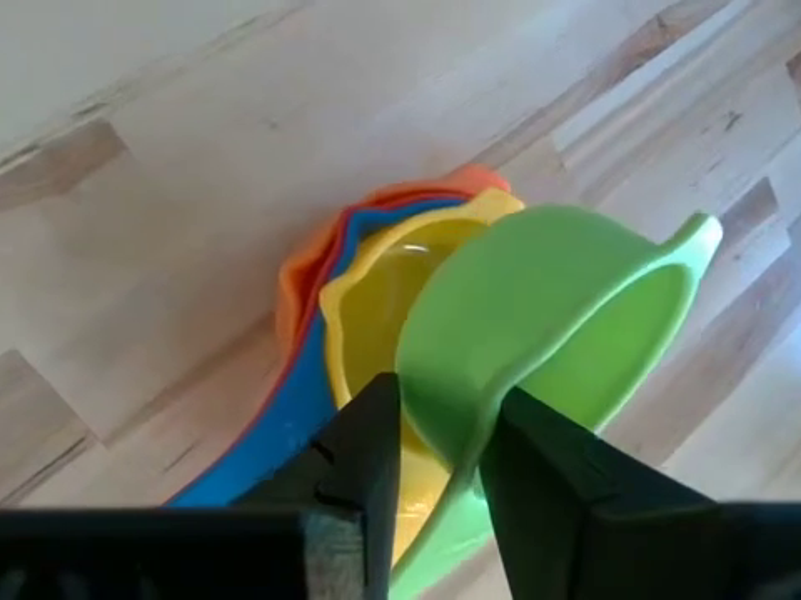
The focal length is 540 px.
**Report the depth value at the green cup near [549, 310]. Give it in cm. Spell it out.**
ten centimetres

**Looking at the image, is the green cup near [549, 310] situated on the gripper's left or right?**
right

